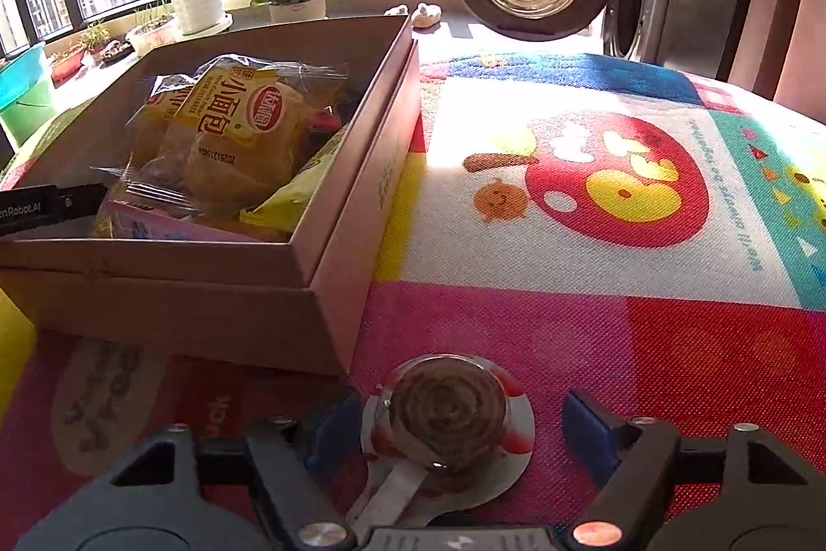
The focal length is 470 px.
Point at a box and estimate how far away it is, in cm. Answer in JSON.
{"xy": [284, 306], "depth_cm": 13.9}
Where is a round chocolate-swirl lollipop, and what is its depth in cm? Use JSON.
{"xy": [448, 405], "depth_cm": 12.9}
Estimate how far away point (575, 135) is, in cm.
27.7
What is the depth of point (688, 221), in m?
0.228
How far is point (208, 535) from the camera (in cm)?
5.0
